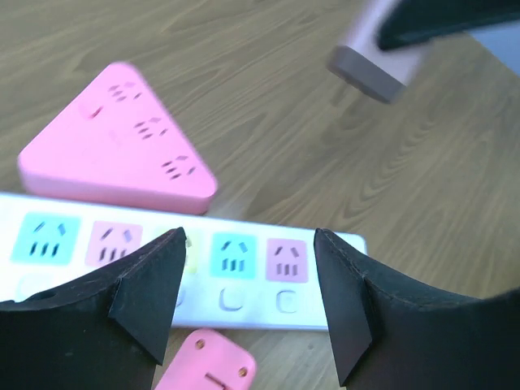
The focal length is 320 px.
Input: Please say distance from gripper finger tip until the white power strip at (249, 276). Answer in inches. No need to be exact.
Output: Close to 4 inches.
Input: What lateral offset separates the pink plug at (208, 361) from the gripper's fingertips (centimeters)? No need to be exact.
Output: My estimate is 3 centimeters left.
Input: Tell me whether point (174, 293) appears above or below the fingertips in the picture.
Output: Point (174, 293) appears below the fingertips in the picture.
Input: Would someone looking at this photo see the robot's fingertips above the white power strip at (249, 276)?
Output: Yes.
